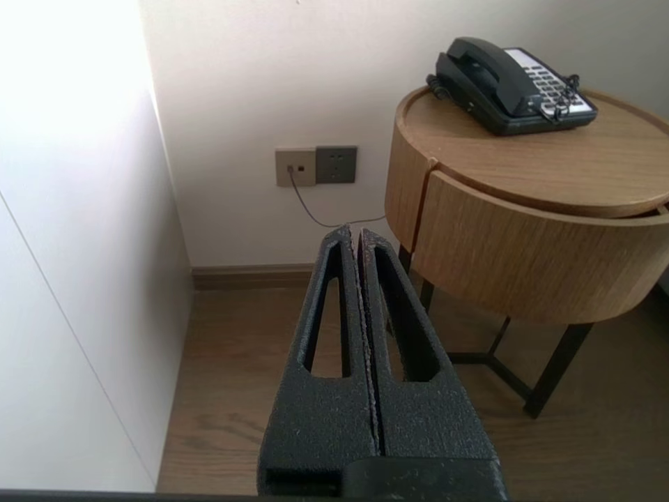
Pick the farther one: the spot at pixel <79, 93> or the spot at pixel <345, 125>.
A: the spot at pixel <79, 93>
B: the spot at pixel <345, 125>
B

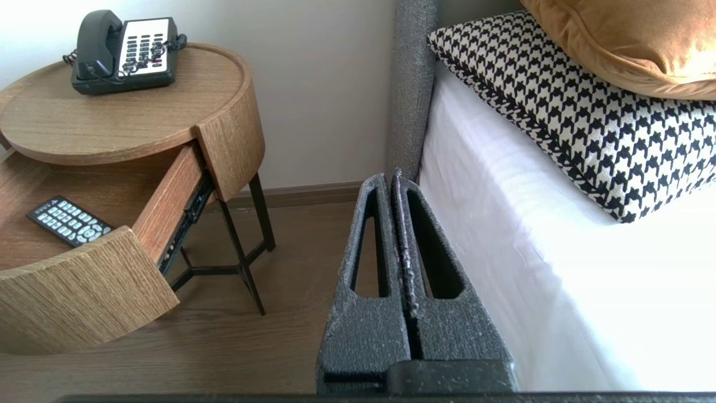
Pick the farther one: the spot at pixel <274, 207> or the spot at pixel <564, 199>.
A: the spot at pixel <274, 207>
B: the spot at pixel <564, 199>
A

